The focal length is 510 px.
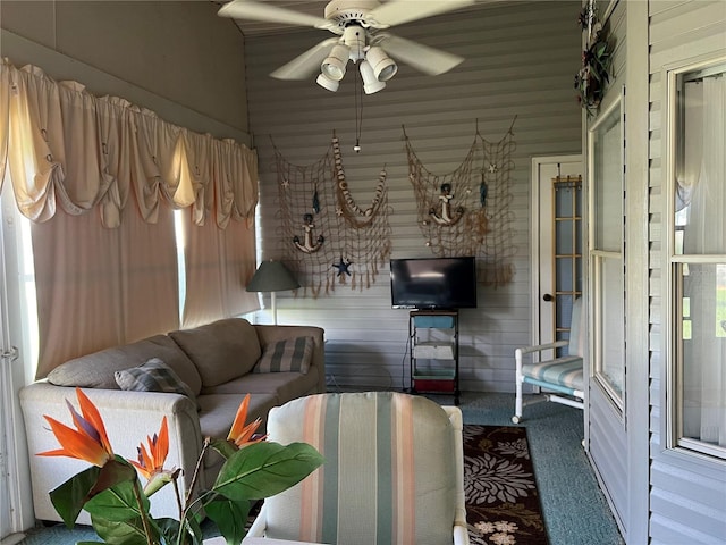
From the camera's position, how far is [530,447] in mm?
3568

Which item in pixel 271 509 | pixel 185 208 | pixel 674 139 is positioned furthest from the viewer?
pixel 185 208

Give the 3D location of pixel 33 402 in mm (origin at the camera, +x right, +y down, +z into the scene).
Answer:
(-1699, 670, 2631)

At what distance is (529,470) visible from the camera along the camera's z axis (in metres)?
3.23

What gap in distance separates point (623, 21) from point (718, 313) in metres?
1.33

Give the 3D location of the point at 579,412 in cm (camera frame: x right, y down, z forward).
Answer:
(178, 116, 421)

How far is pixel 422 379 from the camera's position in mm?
4746

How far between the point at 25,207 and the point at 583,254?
3.22 meters

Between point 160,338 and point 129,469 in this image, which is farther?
point 160,338

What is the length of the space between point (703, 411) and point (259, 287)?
143 inches

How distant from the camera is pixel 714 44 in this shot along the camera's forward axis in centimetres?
180

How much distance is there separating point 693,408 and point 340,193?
369cm

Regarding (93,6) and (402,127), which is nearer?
(93,6)

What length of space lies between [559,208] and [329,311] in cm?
243

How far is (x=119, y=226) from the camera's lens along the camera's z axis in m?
3.35

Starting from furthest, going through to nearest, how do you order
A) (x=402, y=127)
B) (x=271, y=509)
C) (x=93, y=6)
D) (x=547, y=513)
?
(x=402, y=127), (x=93, y=6), (x=547, y=513), (x=271, y=509)

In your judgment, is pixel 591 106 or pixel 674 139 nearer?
pixel 674 139

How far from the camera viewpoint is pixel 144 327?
360cm

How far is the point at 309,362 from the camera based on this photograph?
4.17 metres

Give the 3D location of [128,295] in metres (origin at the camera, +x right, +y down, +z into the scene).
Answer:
(-1.59, 0.16, 3.46)

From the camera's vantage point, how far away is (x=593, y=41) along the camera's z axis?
2703mm

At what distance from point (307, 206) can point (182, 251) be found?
1491mm

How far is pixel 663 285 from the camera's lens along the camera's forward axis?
6.57 ft
